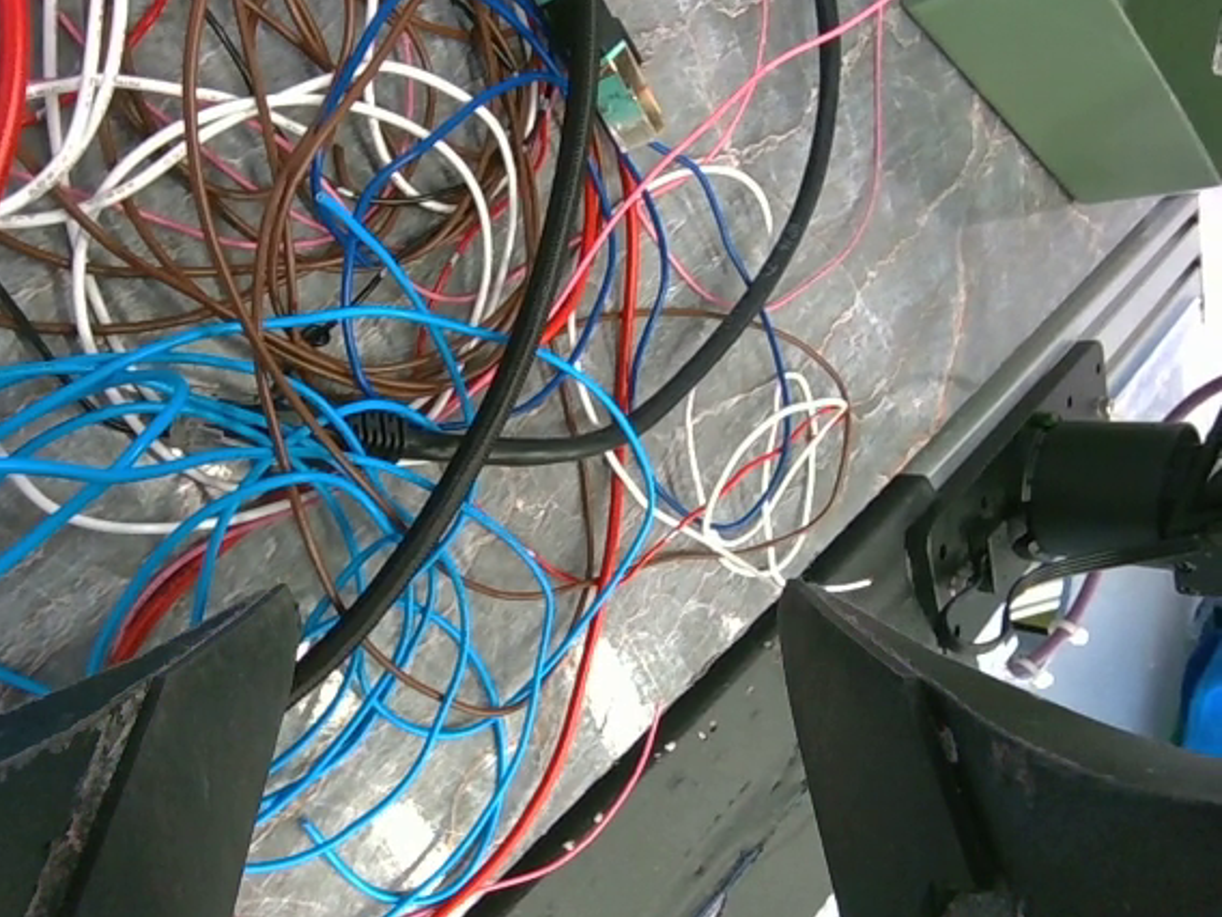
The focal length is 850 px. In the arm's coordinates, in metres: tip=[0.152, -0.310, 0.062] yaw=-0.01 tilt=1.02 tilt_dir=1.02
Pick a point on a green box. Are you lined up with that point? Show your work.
Green box: pixel (1100, 69)
Spot straight below the gripper: (433, 584)
Offset right in the picture ≈ 0.280 m
Offset up in the picture ≈ 0.171 m
Picture right, in the arm's axes = (cos(yaw), sin(yaw)) = (cos(-0.01), sin(-0.01)) = (1.000, -0.010)
Picture up, in the arm's axes = (-sin(yaw), cos(yaw)) = (0.010, 1.000)
Move = offset right × picture right + offset up × picture up = 0.280 × (1.000, -0.010) + 0.171 × (0.010, 1.000) = (0.282, 0.168) m
New position = tip + move = (0.152, -0.310) + (0.282, 0.168) = (0.434, -0.142) m
Length of the move = √(0.282² + 0.168²) = 0.328 m
Lined up (within 0.02 m)? 0.328 ≥ 0.02, so no
